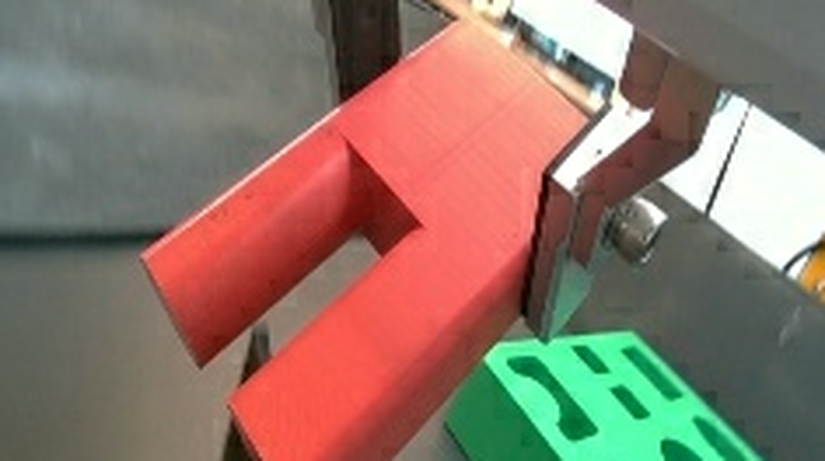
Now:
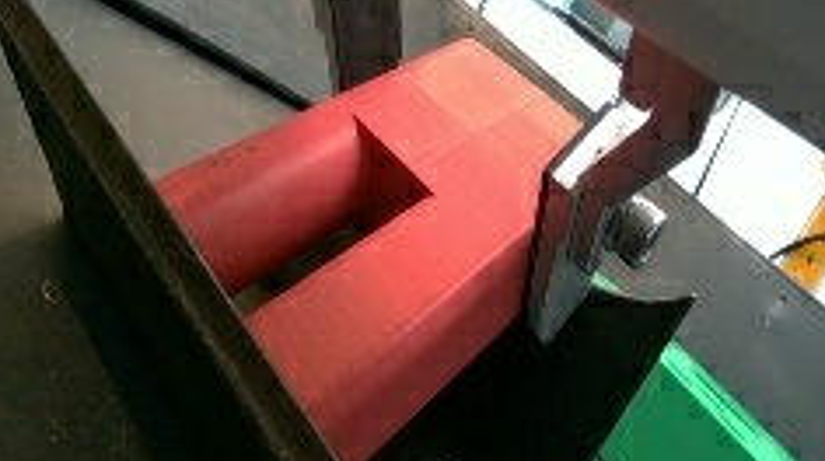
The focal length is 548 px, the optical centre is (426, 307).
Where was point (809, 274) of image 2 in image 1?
out of view
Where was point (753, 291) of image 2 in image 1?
[765, 309]
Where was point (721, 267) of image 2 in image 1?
[732, 286]
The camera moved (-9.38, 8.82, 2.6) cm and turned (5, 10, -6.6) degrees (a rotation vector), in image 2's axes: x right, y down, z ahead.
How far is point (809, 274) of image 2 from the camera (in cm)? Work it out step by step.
Same point in image 1: out of view, so can't triangulate
Depth by eye: about 54.5 cm
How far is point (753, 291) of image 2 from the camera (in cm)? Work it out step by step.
Same point in image 1: (765, 309)
Lens distortion: small
With the camera's turn undone = (765, 309) rotated by (-5, -10, 6.6) degrees = (642, 386)
Disparity in x = 642 - 753 = -111 px
Pixels from centre = 642 - 426 = 216 px
Depth = (focal length * move right - pixels from centre * move ahead) / disparity = (548 * (-9.38) - 216 * 2.6) / (-111) = (-5140.24 - 561.6) / (-111) = -5701.84 / (-111) = 51.4 cm
